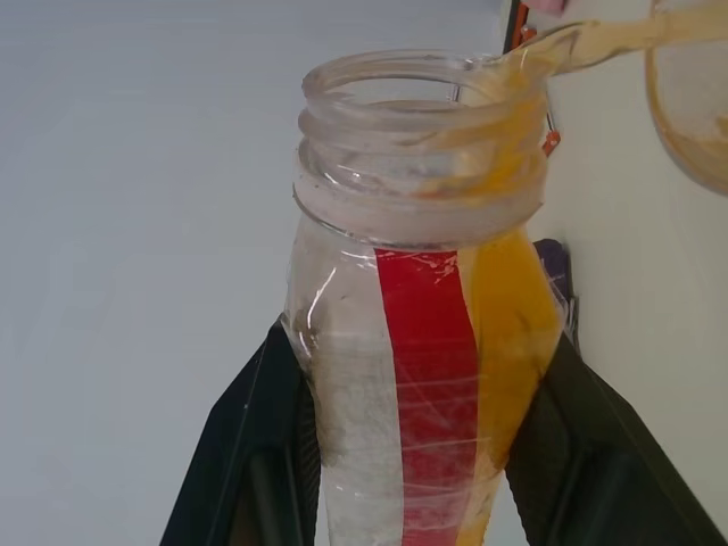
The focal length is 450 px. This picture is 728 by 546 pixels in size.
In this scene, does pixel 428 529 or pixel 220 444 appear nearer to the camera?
pixel 220 444

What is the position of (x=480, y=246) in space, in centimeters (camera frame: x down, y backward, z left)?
(-0.4, -6.8, -1.8)

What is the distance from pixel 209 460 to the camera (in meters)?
0.061

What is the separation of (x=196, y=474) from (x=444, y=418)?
0.116 feet

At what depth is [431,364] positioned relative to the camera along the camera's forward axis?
64 millimetres

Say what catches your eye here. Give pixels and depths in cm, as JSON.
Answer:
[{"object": "bottle", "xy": [423, 377], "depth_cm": 6.4}]

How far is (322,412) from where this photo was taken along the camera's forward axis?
0.236 ft

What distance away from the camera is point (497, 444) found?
7.1 centimetres

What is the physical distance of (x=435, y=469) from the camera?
73 mm

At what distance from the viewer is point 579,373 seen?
66mm

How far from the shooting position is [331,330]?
0.223ft

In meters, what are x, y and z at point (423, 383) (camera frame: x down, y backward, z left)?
(0.016, -0.065, -0.008)

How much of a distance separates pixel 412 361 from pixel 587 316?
0.431 metres

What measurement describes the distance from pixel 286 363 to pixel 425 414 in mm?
23

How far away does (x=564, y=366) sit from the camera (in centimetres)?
6.7
